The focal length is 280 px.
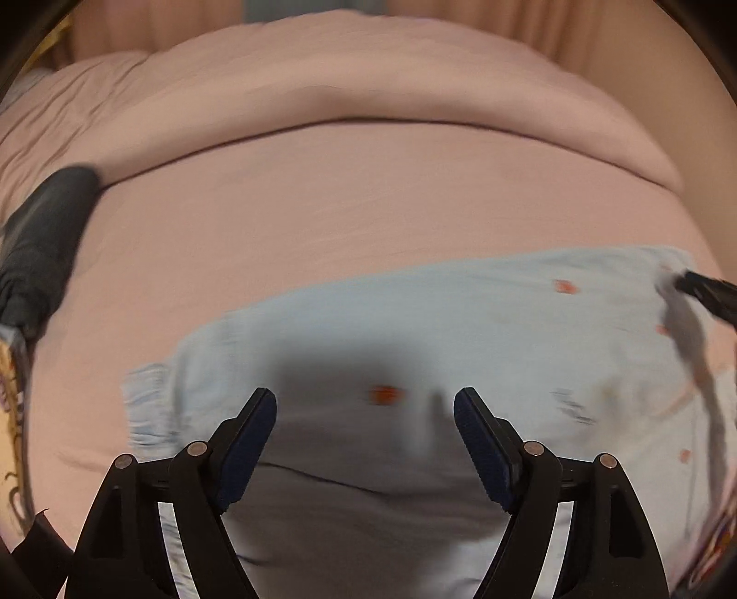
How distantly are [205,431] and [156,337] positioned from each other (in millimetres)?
86

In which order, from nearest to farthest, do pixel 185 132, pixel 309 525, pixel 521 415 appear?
pixel 309 525
pixel 521 415
pixel 185 132

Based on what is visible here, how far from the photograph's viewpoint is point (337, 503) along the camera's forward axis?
12.7 centimetres

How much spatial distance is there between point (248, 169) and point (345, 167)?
10.3 cm

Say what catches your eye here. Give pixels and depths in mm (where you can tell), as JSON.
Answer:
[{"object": "pink bed sheet", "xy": [322, 207], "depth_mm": 227}, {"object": "dark garment", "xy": [46, 240]}, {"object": "folded pink duvet", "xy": [368, 92], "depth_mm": 243}]

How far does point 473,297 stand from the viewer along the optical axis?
0.194 metres

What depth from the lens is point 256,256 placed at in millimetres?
204

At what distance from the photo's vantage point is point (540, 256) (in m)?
0.217

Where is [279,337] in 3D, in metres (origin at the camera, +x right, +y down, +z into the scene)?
(-0.056, 0.013, 0.174)

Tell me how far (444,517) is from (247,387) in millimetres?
136

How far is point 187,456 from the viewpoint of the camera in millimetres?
64

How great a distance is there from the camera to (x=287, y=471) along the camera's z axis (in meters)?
0.134

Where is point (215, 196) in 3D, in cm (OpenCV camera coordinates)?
(-15.2, -12.0, 23.7)

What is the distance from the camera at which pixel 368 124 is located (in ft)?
0.944

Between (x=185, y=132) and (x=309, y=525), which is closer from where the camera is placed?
(x=309, y=525)

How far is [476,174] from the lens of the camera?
26.1 cm

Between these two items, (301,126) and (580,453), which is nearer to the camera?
(580,453)

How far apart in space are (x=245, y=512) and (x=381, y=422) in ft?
0.314
